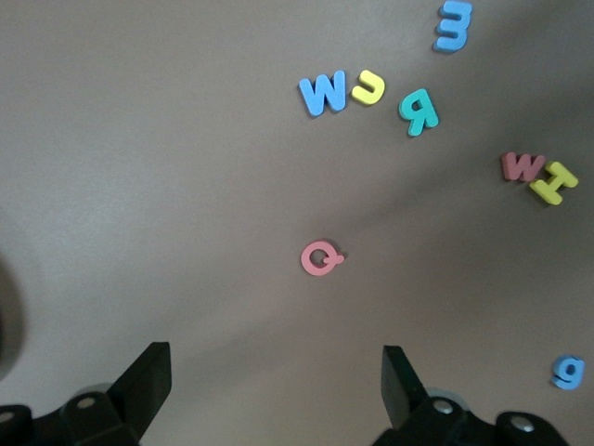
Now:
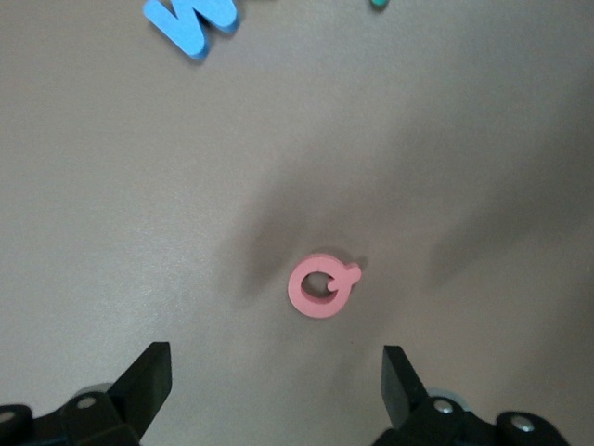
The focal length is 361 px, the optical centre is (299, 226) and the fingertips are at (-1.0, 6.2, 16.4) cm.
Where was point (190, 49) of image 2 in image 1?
[313, 112]
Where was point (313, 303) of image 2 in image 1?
[313, 266]
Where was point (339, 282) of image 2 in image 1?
[331, 260]
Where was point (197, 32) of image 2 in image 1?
[321, 105]
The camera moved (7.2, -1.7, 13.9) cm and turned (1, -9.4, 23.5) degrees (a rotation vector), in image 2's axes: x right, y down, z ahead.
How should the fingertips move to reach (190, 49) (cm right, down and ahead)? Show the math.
Match in image 1: (313, 112)
Lens distortion: small
Corrected for the turn = (313, 112) rotated by (-1, 9.4, -23.5) degrees = (325, 110)
Disparity in x = 325 - 190 = 135 px
Pixels from centre = 325 - 299 = 26 px
Depth = (focal length * move right - pixels from centre * move ahead) / disparity = (361 * 7.2 - 26 * 13.9) / 135 = (2599.2 - 361.4) / 135 = 2237.8 / 135 = 16.6 cm
Right of the camera = (x - centre x) * depth / focal length = (190 - 299) * 16.6 / 361 = -5.0 cm
Down from the camera = (y - centre y) * depth / focal length = (49 - 226) * 16.6 / 361 = -8.1 cm
Offset = (right, down, depth) - fingertips = (-5.0, -8.1, 16.6) - (-1.0, 6.2, 16.4) = (-4.0, -14.3, 0.2) cm
Between the fingers? no
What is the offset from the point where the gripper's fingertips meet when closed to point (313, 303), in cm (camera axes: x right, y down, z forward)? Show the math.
Match in image 1: (313, 266)
Lens distortion: small
Corrected for the turn = (313, 266) rotated by (-1, 9.4, -23.5) degrees = (388, 252)
Disparity in x = 388 - 313 = 75 px
Pixels from centre = 388 - 299 = 89 px
Depth = (focal length * move right - pixels from centre * move ahead) / disparity = (361 * 7.2 - 89 * 13.9) / 75 = (2599.2 - 1237.1) / 75 = 1362.1 / 75 = 18.2 cm
Right of the camera = (x - centre x) * depth / focal length = (313 - 299) * 18.2 / 361 = 0.7 cm
Down from the camera = (y - centre y) * depth / focal length = (303 - 226) * 18.2 / 361 = 3.9 cm
Offset = (right, down, depth) - fingertips = (0.7, 3.9, 18.2) - (-1.0, 6.2, 16.4) = (1.7, -2.3, 1.8) cm
Between the fingers? no
